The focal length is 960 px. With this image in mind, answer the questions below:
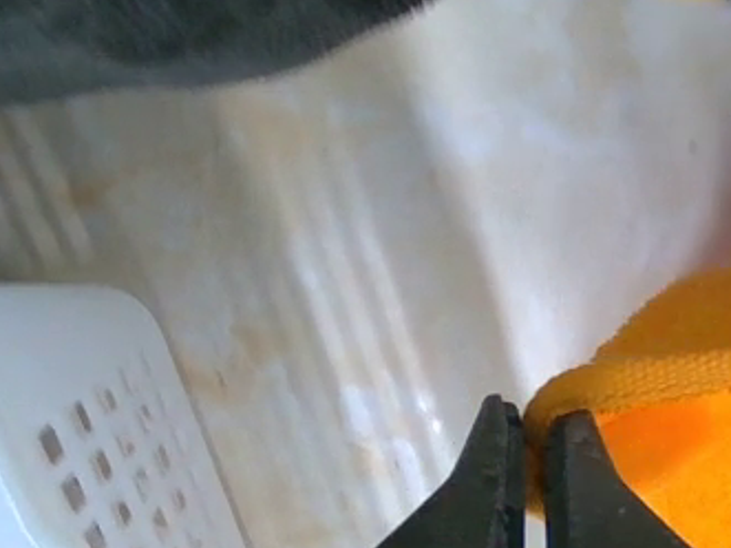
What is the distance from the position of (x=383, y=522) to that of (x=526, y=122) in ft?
0.38

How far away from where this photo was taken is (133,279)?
0.869 ft

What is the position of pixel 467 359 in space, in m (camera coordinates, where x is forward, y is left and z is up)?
(0.238, -0.026, -0.021)

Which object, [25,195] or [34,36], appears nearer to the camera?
[34,36]

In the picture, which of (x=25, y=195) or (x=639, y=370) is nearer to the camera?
(x=639, y=370)

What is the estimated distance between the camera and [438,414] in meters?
0.24

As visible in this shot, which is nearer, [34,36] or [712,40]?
[34,36]

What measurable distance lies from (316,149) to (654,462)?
111 millimetres

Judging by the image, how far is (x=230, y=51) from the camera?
6.28 inches

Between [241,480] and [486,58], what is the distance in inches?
5.24

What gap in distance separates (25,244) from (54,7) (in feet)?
0.47

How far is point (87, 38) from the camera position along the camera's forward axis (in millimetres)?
155

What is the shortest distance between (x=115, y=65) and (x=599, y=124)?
0.10m

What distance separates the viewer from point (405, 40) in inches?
8.76

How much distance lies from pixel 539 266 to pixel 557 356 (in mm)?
23

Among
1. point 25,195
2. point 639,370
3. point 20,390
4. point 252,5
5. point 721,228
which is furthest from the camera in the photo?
point 25,195

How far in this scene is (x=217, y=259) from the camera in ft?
0.84

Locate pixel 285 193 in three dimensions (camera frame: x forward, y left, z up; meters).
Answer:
(0.244, 0.018, 0.020)

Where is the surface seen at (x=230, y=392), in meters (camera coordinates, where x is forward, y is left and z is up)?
(0.264, 0.035, -0.032)

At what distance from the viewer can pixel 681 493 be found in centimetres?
21.8

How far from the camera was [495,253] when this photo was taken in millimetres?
228

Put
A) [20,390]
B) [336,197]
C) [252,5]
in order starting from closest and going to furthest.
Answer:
[252,5] < [20,390] < [336,197]

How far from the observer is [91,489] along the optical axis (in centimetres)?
19.6
